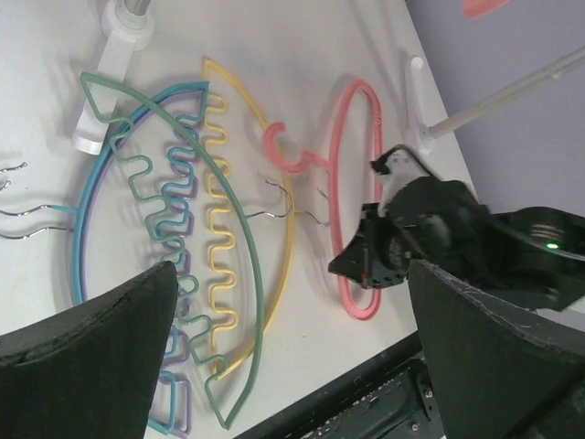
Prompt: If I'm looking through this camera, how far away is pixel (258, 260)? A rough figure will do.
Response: 20 inches

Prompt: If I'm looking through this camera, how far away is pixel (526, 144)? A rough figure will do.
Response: 31 inches

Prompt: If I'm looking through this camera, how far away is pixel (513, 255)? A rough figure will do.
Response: 13 inches

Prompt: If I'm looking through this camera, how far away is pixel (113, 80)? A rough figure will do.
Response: 18 inches

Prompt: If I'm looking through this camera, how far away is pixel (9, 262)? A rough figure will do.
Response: 15 inches

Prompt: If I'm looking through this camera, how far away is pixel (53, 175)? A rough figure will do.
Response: 16 inches

